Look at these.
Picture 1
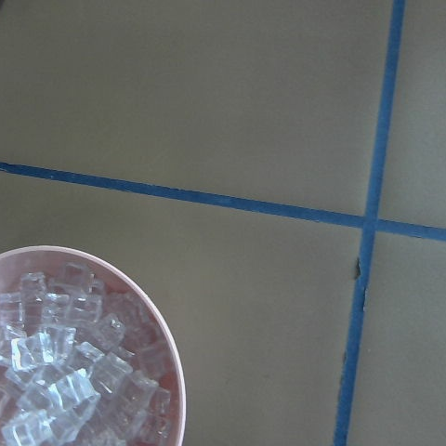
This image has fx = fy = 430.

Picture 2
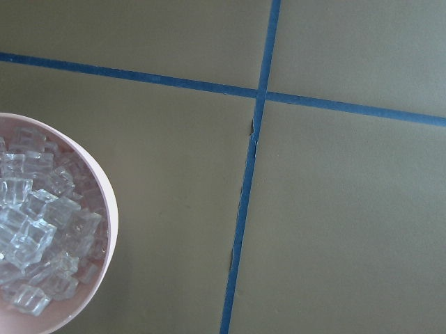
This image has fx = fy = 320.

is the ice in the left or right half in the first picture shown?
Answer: Left.
